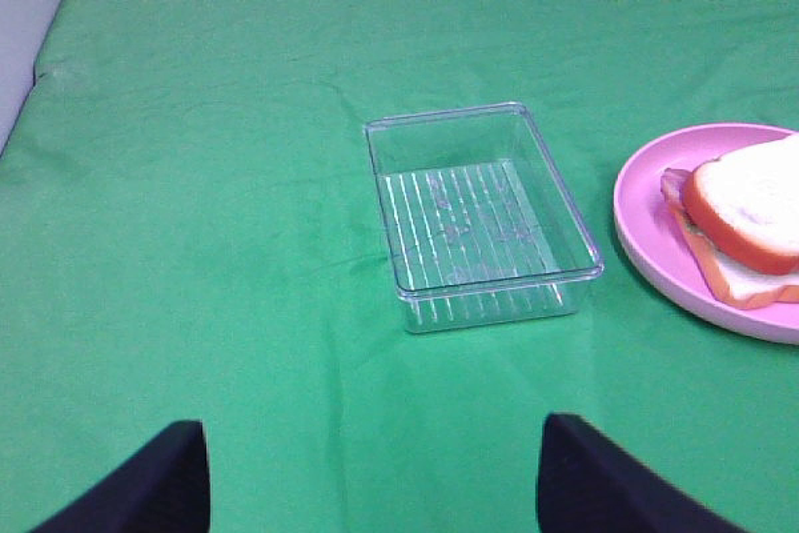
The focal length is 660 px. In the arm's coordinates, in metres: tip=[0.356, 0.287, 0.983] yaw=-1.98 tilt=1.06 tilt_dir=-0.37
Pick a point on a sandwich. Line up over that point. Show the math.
Sandwich: pixel (733, 205)
Going straight down, the gripper lands: below the image
Offset right in the image ≈ 0.238 m
Offset up in the image ≈ 0.278 m
Image right, in the arm's axes = (cos(yaw), sin(yaw)) = (cos(-1.98), sin(-1.98)) = (-0.398, -0.917)
Image up, in the arm's axes = (-sin(yaw), cos(yaw)) = (0.917, -0.398)
Move = offset right × image right + offset up × image up = 0.238 × (-0.398, -0.917) + 0.278 × (0.917, -0.398) = (0.160, -0.329) m
Target = tip + move = (0.356, 0.287) + (0.160, -0.329) = (0.516, -0.042) m
Distance to move = √(0.160² + (-0.329)²) = 0.366 m
Already lined up (within 0.02 m)? 0.366 ≥ 0.02, so no
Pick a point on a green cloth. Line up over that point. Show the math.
Green cloth: pixel (173, 259)
Going straight down, the gripper lands: below the image
Offset right in the image ≈ -0.159 m
Offset up in the image ≈ 0.287 m
Image right, in the arm's axes = (cos(yaw), sin(yaw)) = (cos(-1.98), sin(-1.98)) = (-0.398, -0.917)
Image up, in the arm's axes = (-sin(yaw), cos(yaw)) = (0.917, -0.398)
Move = offset right × image right + offset up × image up = -0.159 × (-0.398, -0.917) + 0.287 × (0.917, -0.398) = (0.326, 0.032) m
Target = tip + move = (0.356, 0.287) + (0.326, 0.032) = (0.682, 0.319) m
Distance to move = √(0.326² + 0.032²) = 0.328 m
Already lined up (within 0.02 m)? 0.328 ≥ 0.02, so no
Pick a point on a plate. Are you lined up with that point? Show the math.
Plate: pixel (649, 233)
Going straight down, the gripper lands: below the image
Offset right in the image ≈ 0.199 m
Offset up in the image ≈ 0.293 m
Image right, in the arm's axes = (cos(yaw), sin(yaw)) = (cos(-1.98), sin(-1.98)) = (-0.398, -0.917)
Image up, in the arm's axes = (-sin(yaw), cos(yaw)) = (0.917, -0.398)
Move = offset right × image right + offset up × image up = 0.199 × (-0.398, -0.917) + 0.293 × (0.917, -0.398) = (0.189, -0.299) m
Target = tip + move = (0.356, 0.287) + (0.189, -0.299) = (0.545, -0.012) m
Distance to move = √(0.189² + (-0.299)²) = 0.354 m
Lined up (within 0.02 m)? 0.354 ≥ 0.02, so no
